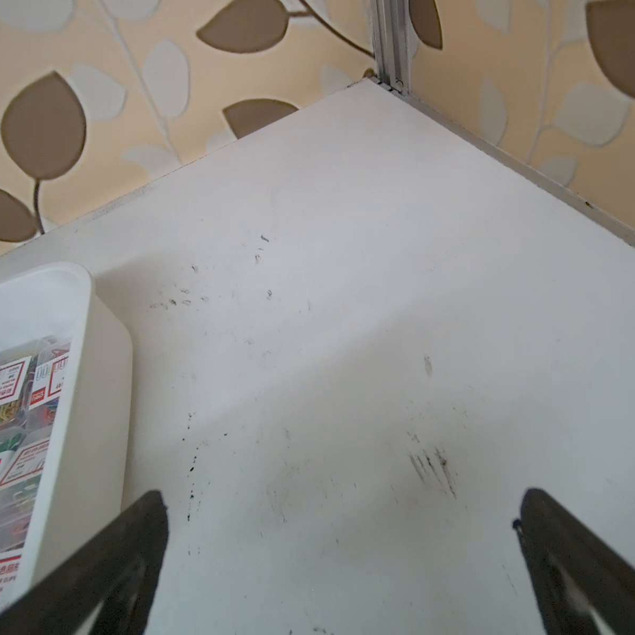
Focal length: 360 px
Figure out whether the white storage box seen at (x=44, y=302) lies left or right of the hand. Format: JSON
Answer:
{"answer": "left"}
